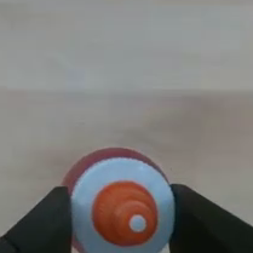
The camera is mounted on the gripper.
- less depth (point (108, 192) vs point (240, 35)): point (108, 192)
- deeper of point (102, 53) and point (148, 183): point (102, 53)
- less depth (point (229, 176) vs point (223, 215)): point (223, 215)
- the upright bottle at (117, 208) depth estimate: 0.090 m
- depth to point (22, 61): 0.195 m
